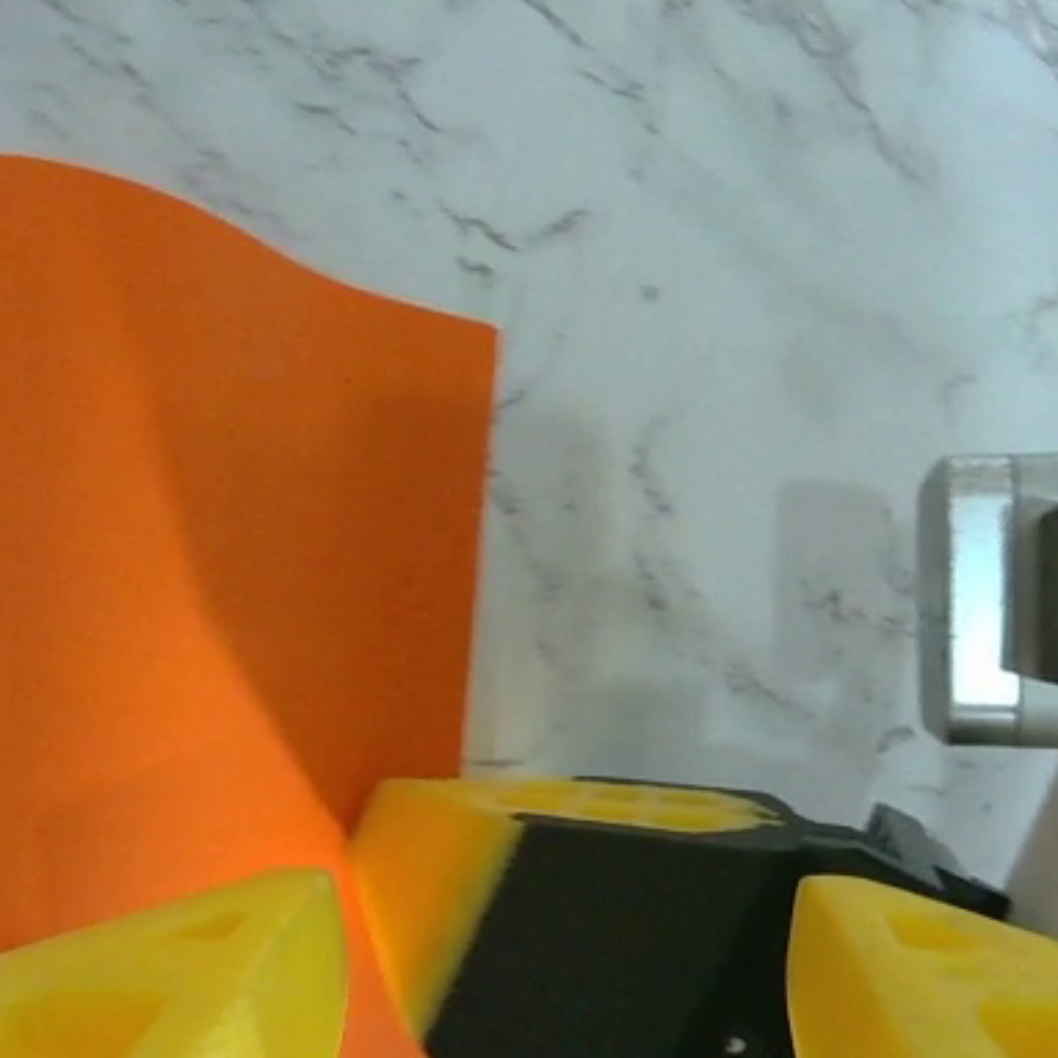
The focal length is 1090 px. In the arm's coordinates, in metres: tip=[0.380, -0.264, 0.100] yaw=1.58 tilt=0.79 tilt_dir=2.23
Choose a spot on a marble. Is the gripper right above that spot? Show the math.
Marble: at (816, 214)
Spot straight below the gripper: (211, 753)
Offset right in the image ~ 0.133 m
Offset up in the image ~ 0.103 m
Image right, in the arm's axes = (cos(yaw), sin(yaw)) = (cos(1.58), sin(1.58)) = (-0.009, 1.000)
Image up, in the arm's axes = (-sin(yaw), cos(yaw)) = (-1.000, -0.009)
Move = offset right * image right + offset up * image up = 0.133 * (-0.009, 1.000) + 0.103 * (-1.000, -0.009) = (-0.104, 0.132) m
Target = tip + move = (0.380, -0.264) + (-0.104, 0.132) = (0.276, -0.132) m
Distance to move = sqrt((-0.104)**2 + 0.132**2) = 0.168 m
Lined up (within 0.02 m)? 0.168 >= 0.02, so no
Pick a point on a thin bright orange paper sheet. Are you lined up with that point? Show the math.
Thin bright orange paper sheet: at (208, 454)
Spot straight below the gripper: (211, 753)
Offset right in the image ~ -0.001 m
Offset up in the image ~ 0.045 m
Image right, in the arm's axes = (cos(yaw), sin(yaw)) = (cos(1.58), sin(1.58)) = (-0.009, 1.000)
Image up, in the arm's axes = (-sin(yaw), cos(yaw)) = (-1.000, -0.009)
Move = offset right * image right + offset up * image up = -0.001 * (-0.009, 1.000) + 0.045 * (-1.000, -0.009) = (-0.045, -0.001) m
Target = tip + move = (0.380, -0.264) + (-0.045, -0.001) = (0.335, -0.265) m
Distance to move = sqrt((-0.045)**2 + (-0.001)**2) = 0.045 m
Lined up (within 0.02 m)? 0.045 >= 0.02, so no
